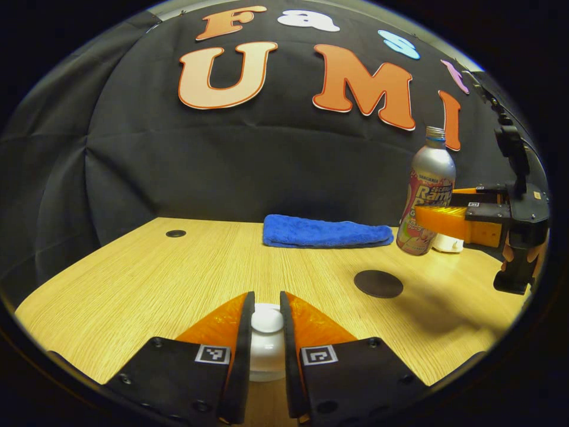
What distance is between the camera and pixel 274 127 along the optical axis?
490mm

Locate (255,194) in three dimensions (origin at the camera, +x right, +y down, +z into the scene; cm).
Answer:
(-8.6, -6.4, 56.2)

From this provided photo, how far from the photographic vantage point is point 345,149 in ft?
1.691

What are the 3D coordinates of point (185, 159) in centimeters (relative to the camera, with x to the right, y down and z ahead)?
(-29.3, -18.7, 49.5)

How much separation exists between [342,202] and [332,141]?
21.6cm

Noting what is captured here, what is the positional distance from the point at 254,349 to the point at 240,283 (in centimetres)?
21.7

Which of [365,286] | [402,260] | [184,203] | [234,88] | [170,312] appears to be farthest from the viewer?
[184,203]

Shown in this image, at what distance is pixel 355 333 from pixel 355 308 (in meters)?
0.055

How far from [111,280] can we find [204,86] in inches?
24.34

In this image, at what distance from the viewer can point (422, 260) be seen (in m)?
0.379

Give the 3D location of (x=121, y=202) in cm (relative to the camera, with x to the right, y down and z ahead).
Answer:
(-54.0, -4.8, 46.3)

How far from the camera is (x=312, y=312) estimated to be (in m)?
0.113

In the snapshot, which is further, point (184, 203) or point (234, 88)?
point (184, 203)

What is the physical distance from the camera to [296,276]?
32.4 cm

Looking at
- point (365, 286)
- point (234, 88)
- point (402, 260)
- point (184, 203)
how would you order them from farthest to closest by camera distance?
point (184, 203) → point (234, 88) → point (402, 260) → point (365, 286)

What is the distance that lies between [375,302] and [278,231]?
313mm

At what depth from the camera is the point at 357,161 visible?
1.733 ft

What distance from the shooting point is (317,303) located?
0.245m

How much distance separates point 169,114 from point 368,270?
0.716 m

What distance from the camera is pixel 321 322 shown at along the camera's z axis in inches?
3.87

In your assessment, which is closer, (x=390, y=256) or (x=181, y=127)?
(x=390, y=256)

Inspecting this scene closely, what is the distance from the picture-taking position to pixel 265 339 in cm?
8.9

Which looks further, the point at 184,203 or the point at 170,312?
the point at 184,203
